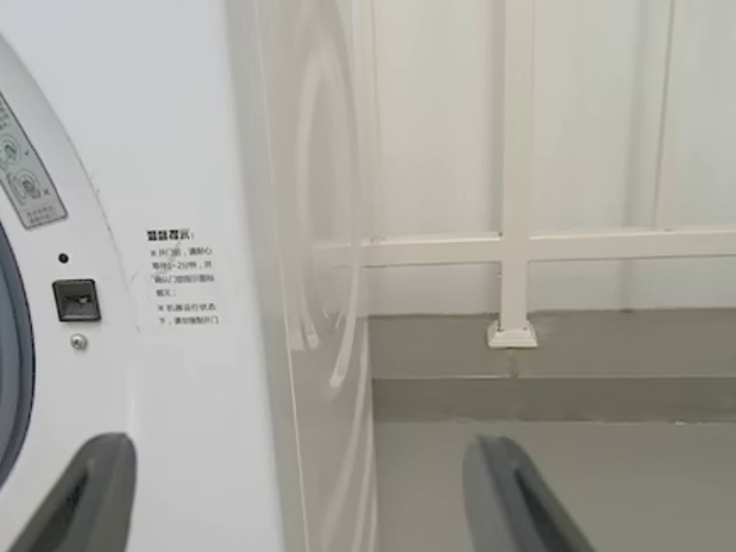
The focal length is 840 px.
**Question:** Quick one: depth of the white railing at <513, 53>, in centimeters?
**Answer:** Approximately 121.9 centimeters.

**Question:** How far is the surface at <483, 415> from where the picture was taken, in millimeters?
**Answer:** Approximately 1270 millimeters.

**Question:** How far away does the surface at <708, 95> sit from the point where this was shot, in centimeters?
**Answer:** Approximately 129.5 centimeters.

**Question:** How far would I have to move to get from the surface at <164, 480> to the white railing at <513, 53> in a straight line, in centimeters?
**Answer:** Approximately 95.0 centimeters.

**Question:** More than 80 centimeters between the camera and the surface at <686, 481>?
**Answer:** Yes.

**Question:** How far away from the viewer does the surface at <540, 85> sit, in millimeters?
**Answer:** Approximately 1313 millimeters.

